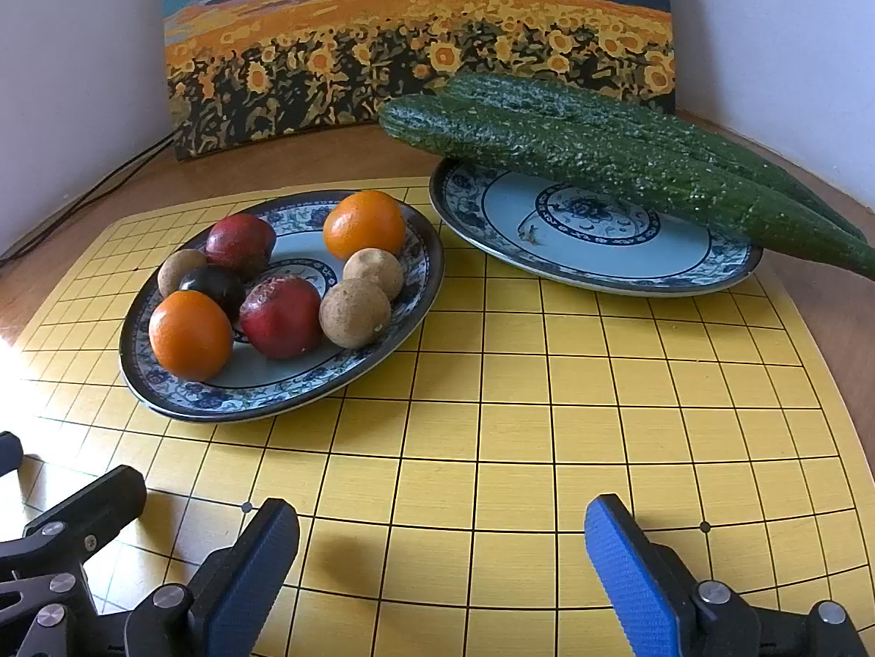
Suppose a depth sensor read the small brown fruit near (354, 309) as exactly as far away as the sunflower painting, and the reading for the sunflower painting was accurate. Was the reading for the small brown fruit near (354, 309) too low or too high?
too high
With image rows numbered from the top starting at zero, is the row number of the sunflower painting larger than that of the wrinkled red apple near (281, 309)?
no
